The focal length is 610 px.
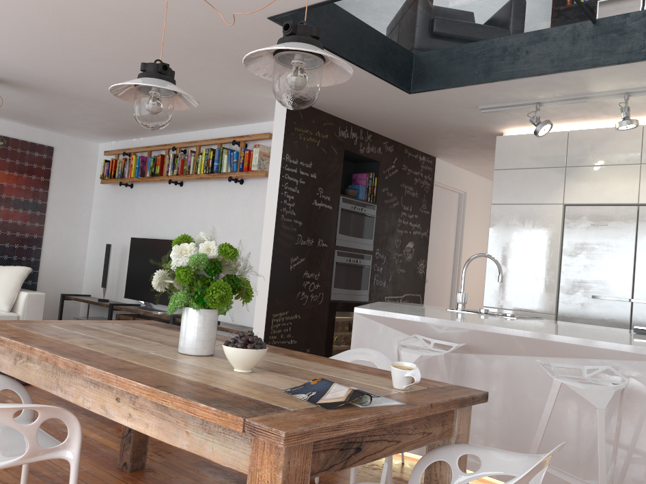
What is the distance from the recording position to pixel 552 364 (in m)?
2.87

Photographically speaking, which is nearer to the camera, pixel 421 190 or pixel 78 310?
pixel 421 190

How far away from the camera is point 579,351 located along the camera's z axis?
3.00m

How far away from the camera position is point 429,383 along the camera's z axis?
2047 millimetres

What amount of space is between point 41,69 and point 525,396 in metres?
4.39

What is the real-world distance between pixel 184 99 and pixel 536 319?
2.55 meters

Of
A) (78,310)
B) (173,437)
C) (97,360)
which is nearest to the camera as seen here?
(173,437)

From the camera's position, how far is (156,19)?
367 cm

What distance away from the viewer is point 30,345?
204cm

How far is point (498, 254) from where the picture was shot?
5320 mm

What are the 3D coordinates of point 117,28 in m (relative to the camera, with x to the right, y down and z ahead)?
(-1.32, -1.37, 3.87)

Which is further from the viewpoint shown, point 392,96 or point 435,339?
point 392,96

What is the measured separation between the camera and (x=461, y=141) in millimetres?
6043

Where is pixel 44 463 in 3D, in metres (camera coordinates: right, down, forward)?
(-1.38, 1.10, 3.01)

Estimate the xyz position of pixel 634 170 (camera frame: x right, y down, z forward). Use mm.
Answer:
(2402, -554, 4675)

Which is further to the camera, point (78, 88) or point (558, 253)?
point (78, 88)

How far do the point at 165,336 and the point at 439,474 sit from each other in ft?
4.21

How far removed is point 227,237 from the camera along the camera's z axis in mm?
6199

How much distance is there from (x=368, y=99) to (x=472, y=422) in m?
2.68

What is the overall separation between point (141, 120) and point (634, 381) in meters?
2.52

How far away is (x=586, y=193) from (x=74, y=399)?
14.0 feet

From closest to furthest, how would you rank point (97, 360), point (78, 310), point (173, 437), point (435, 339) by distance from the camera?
point (173, 437) < point (97, 360) < point (435, 339) < point (78, 310)

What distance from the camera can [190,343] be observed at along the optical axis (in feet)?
7.05
